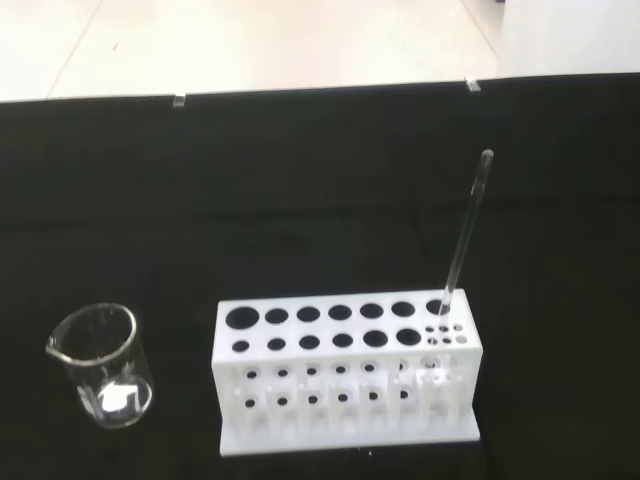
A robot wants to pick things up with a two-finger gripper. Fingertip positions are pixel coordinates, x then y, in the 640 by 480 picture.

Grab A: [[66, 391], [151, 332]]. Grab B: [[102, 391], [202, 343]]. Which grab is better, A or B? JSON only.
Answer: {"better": "A", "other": "slips"}

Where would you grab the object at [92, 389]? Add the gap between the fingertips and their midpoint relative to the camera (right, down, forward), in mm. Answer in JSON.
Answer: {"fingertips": [[46, 376], [149, 333]], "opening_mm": 90, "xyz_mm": [-196, 100, 541]}

